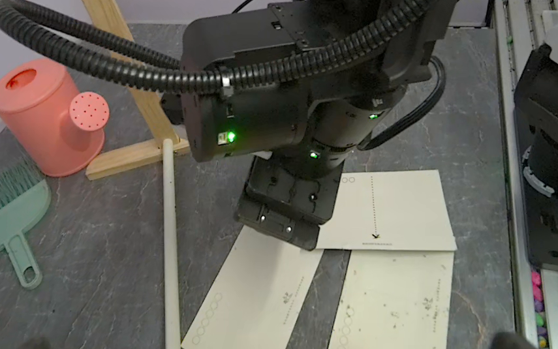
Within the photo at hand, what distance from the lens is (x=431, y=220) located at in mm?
457

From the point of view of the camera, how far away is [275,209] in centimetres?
31.7

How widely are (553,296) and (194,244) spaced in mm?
338

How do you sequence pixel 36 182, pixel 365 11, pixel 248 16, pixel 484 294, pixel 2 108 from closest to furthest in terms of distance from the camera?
pixel 365 11 < pixel 248 16 < pixel 484 294 < pixel 2 108 < pixel 36 182

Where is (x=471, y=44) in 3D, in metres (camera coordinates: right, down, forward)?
(0.268, -0.173, 0.607)

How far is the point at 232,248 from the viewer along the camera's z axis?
18.73 inches

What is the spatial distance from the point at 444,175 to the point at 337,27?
0.331 m

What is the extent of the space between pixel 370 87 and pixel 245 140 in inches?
2.60

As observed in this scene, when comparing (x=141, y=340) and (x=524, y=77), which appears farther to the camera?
(x=141, y=340)

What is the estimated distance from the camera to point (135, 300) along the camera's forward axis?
1.510ft

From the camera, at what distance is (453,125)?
0.526m

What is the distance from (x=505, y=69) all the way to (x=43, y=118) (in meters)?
0.578

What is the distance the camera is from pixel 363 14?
7.47 inches

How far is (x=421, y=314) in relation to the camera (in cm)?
40.9

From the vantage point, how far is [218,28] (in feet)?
0.689

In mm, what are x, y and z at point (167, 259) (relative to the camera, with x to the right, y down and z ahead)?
(-118, 80, 474)

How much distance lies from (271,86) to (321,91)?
0.024m

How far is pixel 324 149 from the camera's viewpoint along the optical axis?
10.84 inches

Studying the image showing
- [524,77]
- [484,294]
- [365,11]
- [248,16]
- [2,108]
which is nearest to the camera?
[365,11]

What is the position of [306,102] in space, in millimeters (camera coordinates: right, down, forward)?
(13, -34, 211)

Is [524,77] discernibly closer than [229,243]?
Yes

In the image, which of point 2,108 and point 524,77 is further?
point 2,108

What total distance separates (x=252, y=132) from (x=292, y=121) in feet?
0.067
